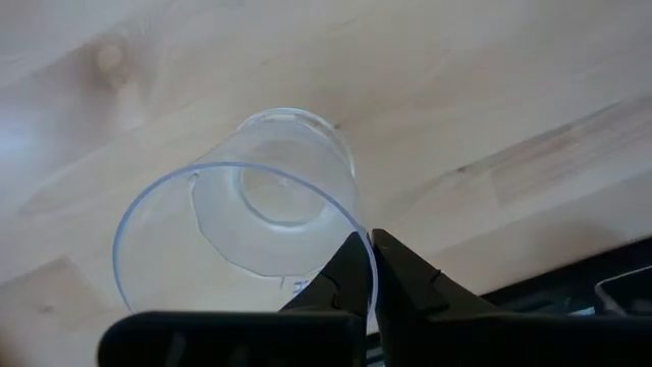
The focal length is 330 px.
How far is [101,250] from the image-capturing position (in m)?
0.21

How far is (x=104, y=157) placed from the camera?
0.19 metres

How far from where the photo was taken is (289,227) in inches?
6.72

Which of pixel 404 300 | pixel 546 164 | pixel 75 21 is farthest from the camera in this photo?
pixel 546 164

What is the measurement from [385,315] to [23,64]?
0.699 ft

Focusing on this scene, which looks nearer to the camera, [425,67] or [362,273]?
[362,273]

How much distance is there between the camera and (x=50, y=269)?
0.21 meters

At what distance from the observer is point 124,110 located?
17.6 centimetres

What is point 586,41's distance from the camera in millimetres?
165

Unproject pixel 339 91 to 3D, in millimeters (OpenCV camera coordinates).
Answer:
(6, -51, 174)

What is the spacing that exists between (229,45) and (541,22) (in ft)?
0.51

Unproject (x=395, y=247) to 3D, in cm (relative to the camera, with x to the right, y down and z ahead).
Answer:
(1.8, 1.6, 8.8)

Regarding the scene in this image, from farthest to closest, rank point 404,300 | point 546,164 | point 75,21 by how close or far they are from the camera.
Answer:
1. point 546,164
2. point 75,21
3. point 404,300

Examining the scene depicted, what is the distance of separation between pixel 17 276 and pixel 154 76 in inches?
6.69

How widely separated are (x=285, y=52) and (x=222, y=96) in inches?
1.60

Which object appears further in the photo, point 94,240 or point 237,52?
point 94,240

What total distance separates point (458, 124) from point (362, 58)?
0.211ft

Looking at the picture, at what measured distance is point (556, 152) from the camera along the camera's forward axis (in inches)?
7.39

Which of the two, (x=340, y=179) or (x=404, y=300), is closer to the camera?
(x=404, y=300)

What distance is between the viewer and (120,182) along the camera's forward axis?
19.2 centimetres

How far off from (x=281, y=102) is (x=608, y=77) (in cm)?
17.3

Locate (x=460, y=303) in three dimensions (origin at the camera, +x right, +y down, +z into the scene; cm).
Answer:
(2.4, 2.1, 5.9)

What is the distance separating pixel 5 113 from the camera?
6.95 inches
